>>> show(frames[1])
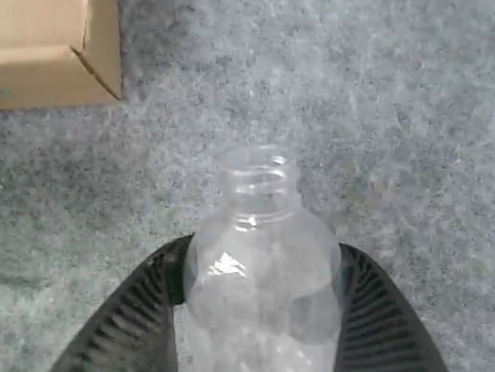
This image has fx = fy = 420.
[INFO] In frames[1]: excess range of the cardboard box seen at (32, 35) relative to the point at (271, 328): 0.069 m
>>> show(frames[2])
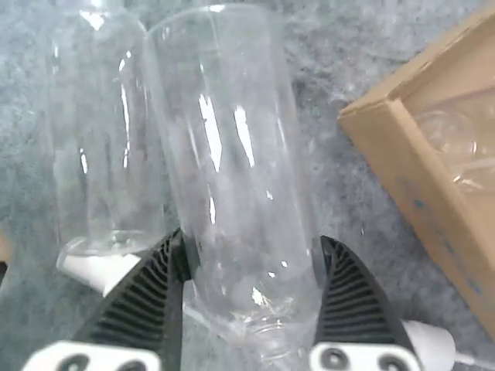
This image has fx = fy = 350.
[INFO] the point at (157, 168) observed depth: 0.169 m
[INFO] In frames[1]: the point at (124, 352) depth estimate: 0.088 m
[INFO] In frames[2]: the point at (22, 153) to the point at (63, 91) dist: 0.035 m
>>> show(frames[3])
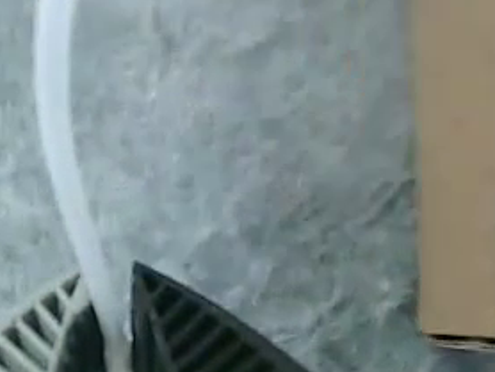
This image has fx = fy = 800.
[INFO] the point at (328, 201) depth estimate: 0.242 m
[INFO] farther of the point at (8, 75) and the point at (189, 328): The point at (8, 75)
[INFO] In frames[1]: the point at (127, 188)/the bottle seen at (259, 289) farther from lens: The point at (127, 188)
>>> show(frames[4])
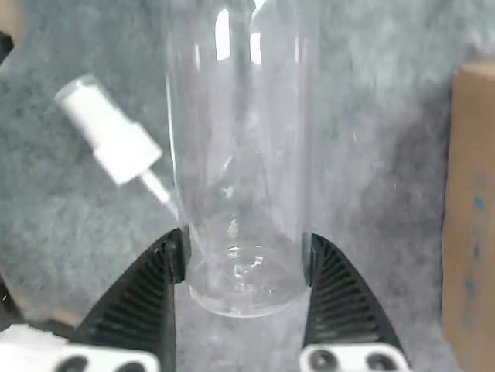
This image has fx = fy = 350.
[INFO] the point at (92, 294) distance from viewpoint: 0.194 m
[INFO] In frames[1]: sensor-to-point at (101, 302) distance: 0.184 m
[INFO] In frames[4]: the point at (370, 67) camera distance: 0.143 m
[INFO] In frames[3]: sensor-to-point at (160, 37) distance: 0.249 m
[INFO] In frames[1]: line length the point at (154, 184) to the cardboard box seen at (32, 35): 0.084 m
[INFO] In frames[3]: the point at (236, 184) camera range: 0.241 m
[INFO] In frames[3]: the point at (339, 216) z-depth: 0.241 m
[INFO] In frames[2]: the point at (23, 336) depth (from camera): 0.168 m
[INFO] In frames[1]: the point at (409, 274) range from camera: 0.191 m
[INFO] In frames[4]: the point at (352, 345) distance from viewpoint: 0.080 m
